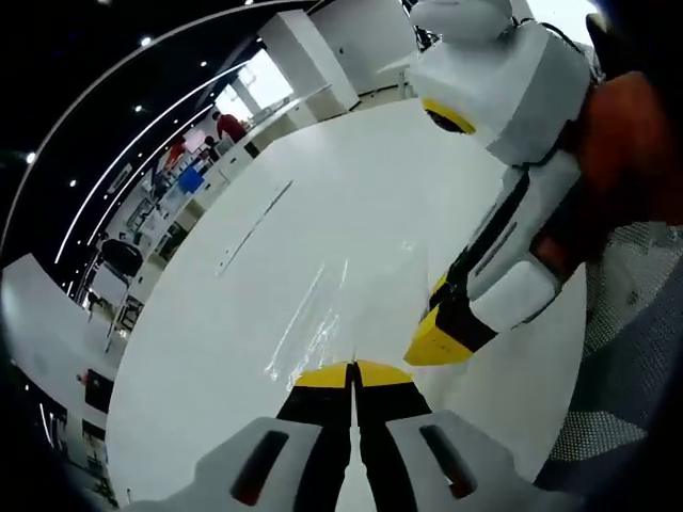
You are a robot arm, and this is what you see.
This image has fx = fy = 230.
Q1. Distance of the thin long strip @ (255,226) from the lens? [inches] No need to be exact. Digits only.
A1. 19

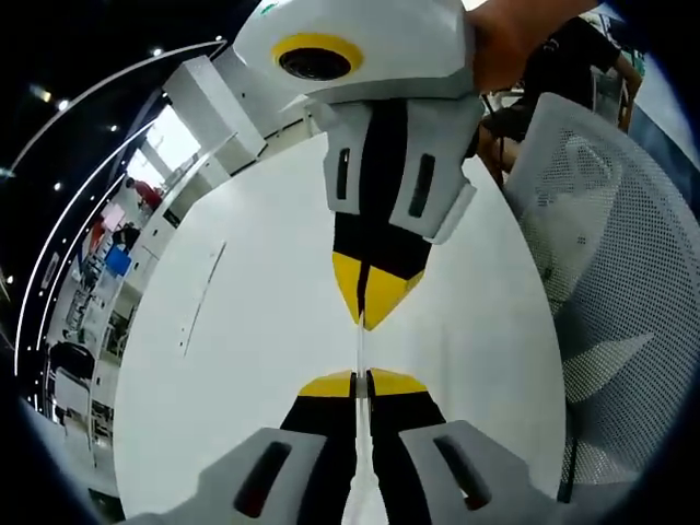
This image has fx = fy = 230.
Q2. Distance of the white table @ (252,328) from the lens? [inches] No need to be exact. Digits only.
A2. 12

